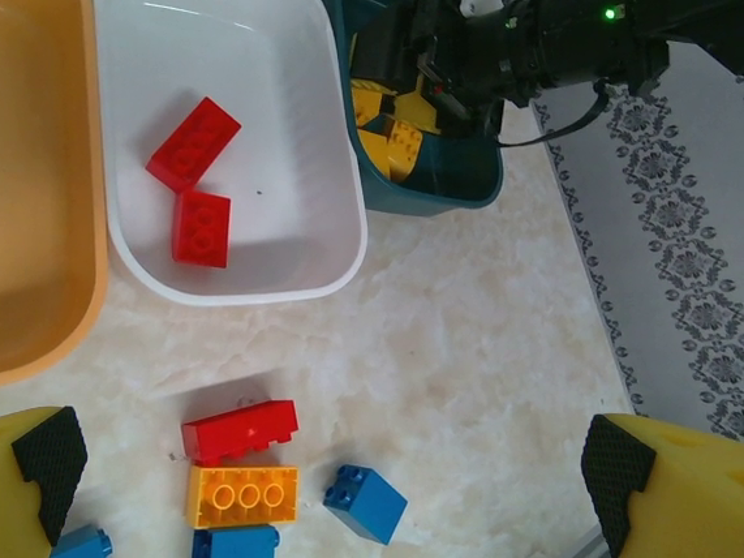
Which way would you flick the yellow brick near x=226, y=498, right or left from the camera's view, to shrink its gap to the blue brick near x=365, y=502? -> right
If you cut the photo vertically between the blue brick near x=365, y=502 and the yellow brick near x=226, y=498, would the yellow brick near x=226, y=498 be on the right-hand piece? -> no
If we cropped this photo down to only its left half, would the red lego near x=226, y=434 still be in it? -> yes
